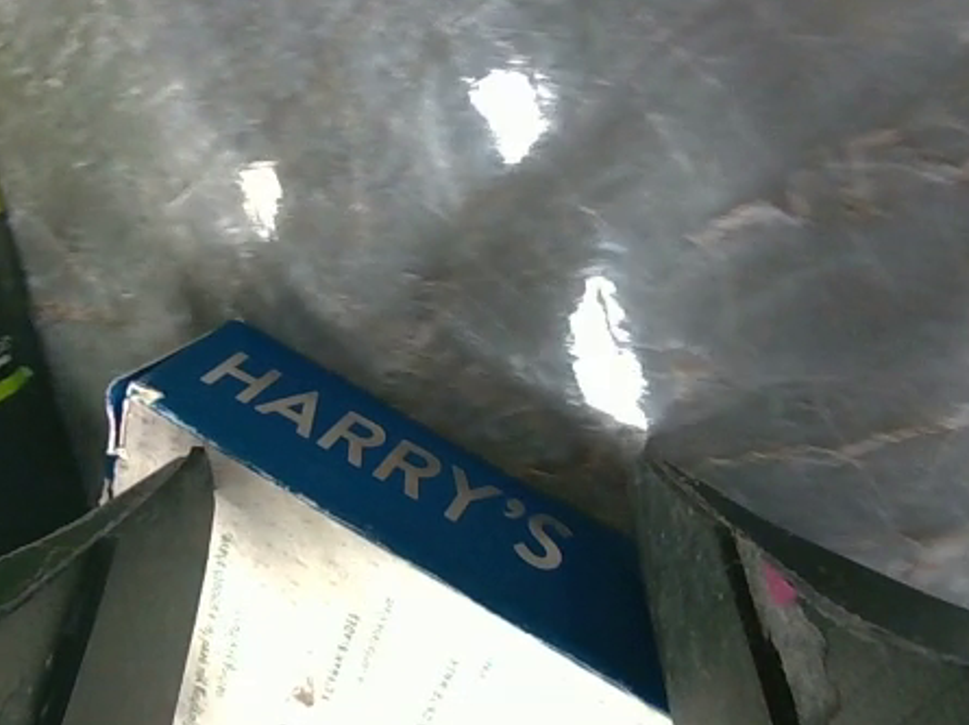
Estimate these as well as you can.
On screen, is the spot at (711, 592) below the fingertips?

yes

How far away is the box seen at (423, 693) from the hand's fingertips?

3.9 centimeters

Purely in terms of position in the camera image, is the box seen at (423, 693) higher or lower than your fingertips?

lower

